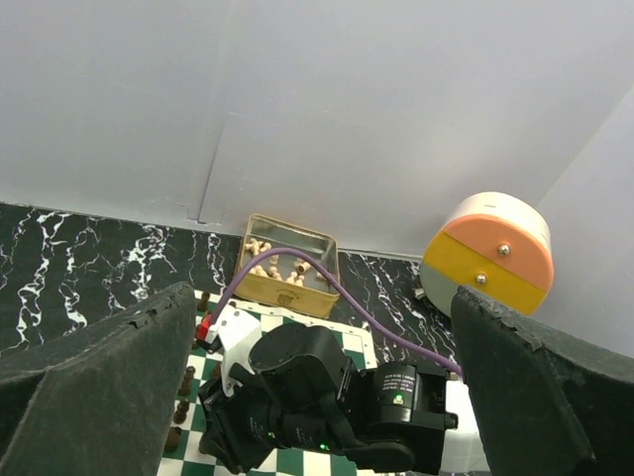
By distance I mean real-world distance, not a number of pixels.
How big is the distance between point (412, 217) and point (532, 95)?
349mm

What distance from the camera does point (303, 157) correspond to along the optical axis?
0.82 meters

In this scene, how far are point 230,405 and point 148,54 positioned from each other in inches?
20.89

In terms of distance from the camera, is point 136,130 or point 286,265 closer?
point 136,130

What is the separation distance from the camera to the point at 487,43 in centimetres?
76.5

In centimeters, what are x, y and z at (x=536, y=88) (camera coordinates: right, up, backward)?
(44.2, 30.0, -84.6)

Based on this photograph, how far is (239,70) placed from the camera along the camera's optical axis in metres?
0.70

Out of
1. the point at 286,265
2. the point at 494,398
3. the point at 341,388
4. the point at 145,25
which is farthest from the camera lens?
the point at 286,265

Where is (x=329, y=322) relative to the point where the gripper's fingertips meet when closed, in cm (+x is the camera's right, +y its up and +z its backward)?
(2.1, -13.2, -61.3)

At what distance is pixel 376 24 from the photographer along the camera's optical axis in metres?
0.70

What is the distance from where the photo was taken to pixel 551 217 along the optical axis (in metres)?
1.01

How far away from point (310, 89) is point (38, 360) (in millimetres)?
723

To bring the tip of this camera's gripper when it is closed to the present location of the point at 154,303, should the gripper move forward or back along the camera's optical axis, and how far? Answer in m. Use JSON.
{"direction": "back", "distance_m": 0.030}

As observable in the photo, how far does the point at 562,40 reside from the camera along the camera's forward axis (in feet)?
2.60

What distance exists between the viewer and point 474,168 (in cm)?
93.6

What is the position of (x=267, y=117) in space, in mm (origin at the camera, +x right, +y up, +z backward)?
(-86, 212, -759)

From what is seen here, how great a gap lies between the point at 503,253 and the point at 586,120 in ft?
1.35

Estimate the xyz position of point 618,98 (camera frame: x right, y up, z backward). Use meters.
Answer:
(0.655, 0.302, -0.904)

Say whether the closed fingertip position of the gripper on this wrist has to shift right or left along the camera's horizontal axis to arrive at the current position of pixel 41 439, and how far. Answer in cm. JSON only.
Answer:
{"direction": "left", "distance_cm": 4.7}

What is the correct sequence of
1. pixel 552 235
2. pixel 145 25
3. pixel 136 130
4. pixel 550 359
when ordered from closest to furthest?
1. pixel 550 359
2. pixel 145 25
3. pixel 136 130
4. pixel 552 235

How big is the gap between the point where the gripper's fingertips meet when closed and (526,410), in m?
0.07

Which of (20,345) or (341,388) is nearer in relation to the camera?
(341,388)

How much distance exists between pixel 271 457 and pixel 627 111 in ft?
3.13

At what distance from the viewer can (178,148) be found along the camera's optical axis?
0.76m

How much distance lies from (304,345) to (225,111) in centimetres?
51.8

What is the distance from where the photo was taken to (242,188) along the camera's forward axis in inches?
32.76
